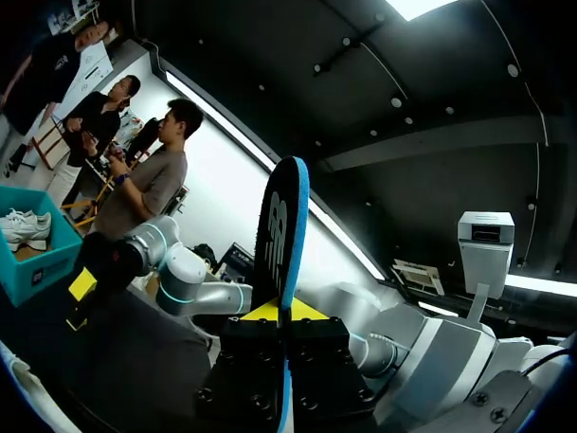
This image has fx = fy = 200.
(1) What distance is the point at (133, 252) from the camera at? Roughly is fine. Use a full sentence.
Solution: From the viewpoint of this photo, the point at (133, 252) is 11 inches away.
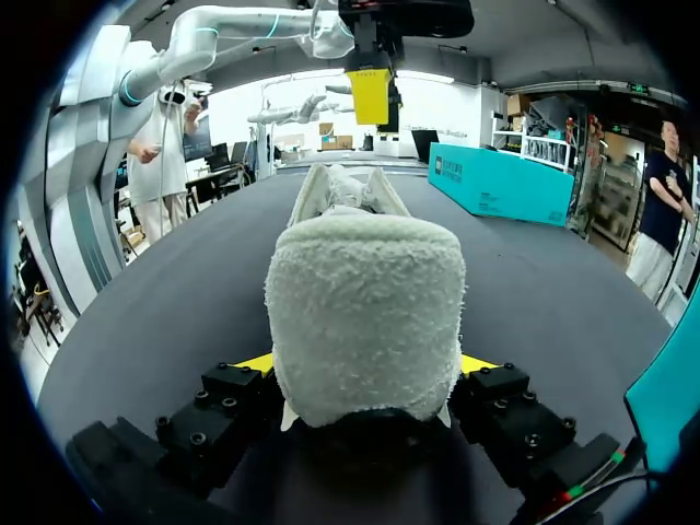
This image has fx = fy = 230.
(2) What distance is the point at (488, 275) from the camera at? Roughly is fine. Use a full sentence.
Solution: From the viewpoint of this photo, the point at (488, 275) is 9 inches away.
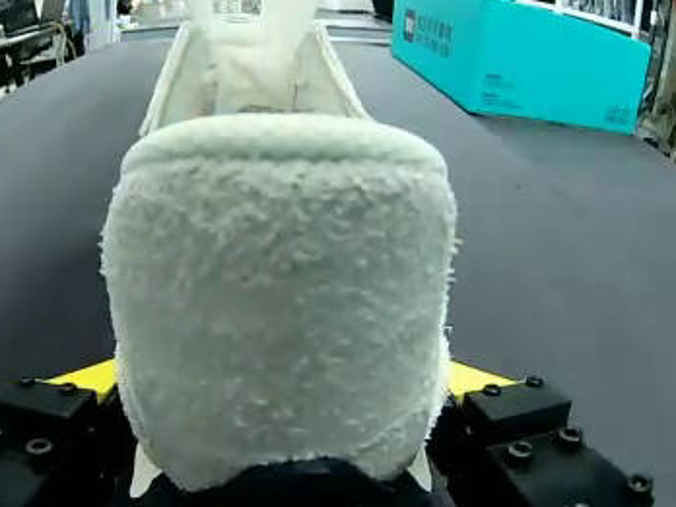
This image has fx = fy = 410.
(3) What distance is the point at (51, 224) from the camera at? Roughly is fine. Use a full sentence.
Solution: From the viewpoint of this photo, the point at (51, 224) is 8 inches away.
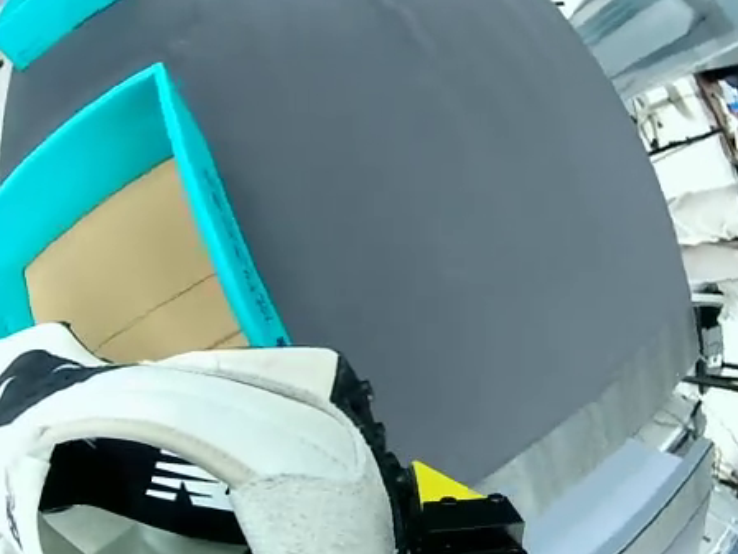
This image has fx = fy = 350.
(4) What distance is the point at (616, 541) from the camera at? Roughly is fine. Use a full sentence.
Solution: From the viewpoint of this photo, the point at (616, 541) is 17 inches away.
